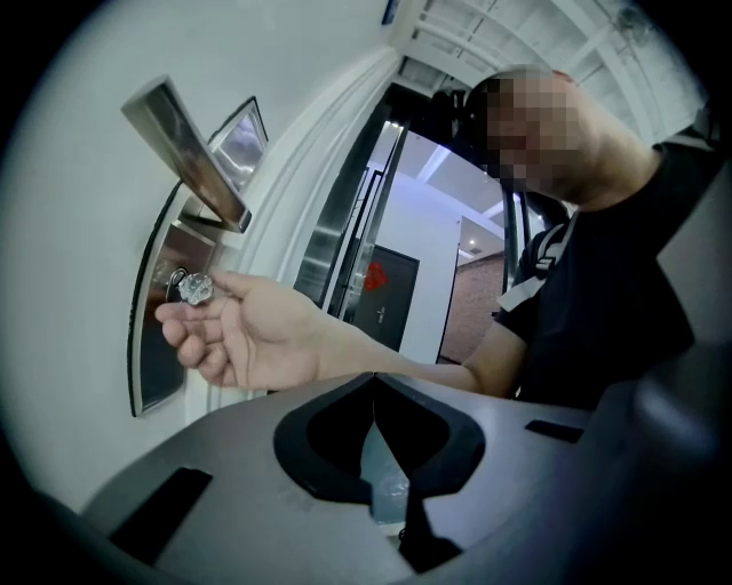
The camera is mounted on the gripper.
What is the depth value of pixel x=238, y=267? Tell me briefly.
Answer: 0.2 meters, roughly.
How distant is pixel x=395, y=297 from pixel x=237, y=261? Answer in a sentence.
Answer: It comes to 3.3 meters.
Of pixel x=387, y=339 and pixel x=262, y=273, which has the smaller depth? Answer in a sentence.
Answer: Pixel x=262, y=273 is nearer the lens.
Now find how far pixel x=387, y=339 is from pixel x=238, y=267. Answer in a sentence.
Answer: My estimate is 3.3 meters.
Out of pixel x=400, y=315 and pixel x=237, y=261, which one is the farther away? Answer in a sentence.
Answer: My answer is pixel x=400, y=315.
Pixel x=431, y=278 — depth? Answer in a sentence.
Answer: Pixel x=431, y=278 sits about 3.7 meters away.
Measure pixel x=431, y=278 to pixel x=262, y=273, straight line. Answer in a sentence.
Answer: It comes to 3.8 meters.
